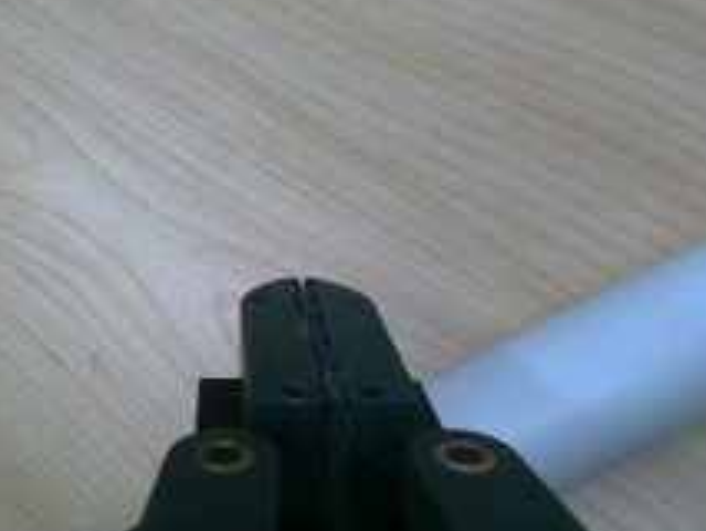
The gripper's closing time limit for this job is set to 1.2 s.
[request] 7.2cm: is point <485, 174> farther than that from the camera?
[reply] yep
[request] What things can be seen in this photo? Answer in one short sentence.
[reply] A closed black gripper and a smooth pale blue, rounded object are seen over a wood-grain surface.
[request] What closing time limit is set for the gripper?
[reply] 1.2 s
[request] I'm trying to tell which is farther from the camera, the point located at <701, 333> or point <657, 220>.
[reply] point <657, 220>
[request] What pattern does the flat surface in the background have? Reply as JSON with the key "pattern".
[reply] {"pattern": "wood grain"}
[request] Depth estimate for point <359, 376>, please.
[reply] about 8.3cm
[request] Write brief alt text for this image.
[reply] Black robot gripper above a wood-grain surface
